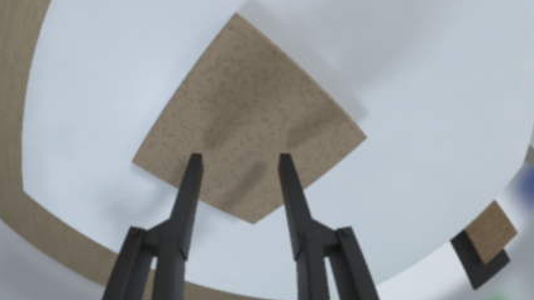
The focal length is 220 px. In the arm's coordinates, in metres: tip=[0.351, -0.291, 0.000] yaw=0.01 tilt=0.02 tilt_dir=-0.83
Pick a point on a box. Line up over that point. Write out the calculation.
Box: at (247, 124)
Spot straight below the gripper: (240, 148)
Offset right in the image ~ 0.004 m
Offset up in the image ~ 0.017 m
Image right, in the arm's axes = (cos(yaw), sin(yaw)) = (cos(0.01), sin(0.01)) = (1.000, 0.010)
Image up, in the arm's axes = (-sin(yaw), cos(yaw)) = (-0.010, 1.000)
Move = offset right * image right + offset up * image up = 0.004 * (1.000, 0.010) + 0.017 * (-0.010, 1.000) = (0.004, 0.017) m
New position = tip + move = (0.351, -0.291) + (0.004, 0.017) = (0.355, -0.274) m
Length of the move = sqrt(0.004**2 + 0.017**2) = 0.017 m
Already lined up (within 0.02 m)? 0.017 < 0.02, so yes
